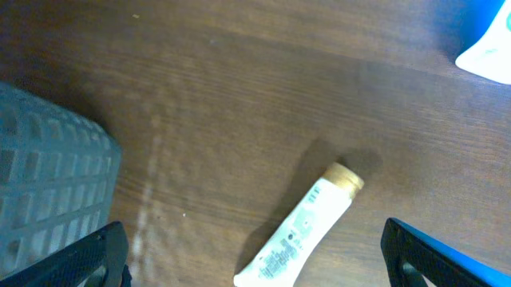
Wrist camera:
Operator: alignment move for the white tube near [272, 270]? Use m.
Robot: 0.021 right; 0.205 down
Operator: can u tell if the grey perforated basket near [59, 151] is left or right of gripper
Robot: left
Operator: Does the TCP fall short of the white tube after 0.25 m along its heading? True or false?
Robot: False.
Operator: What's the distance to the grey perforated basket from the camera position? Use m. Leave out the unit.
Robot: 0.235
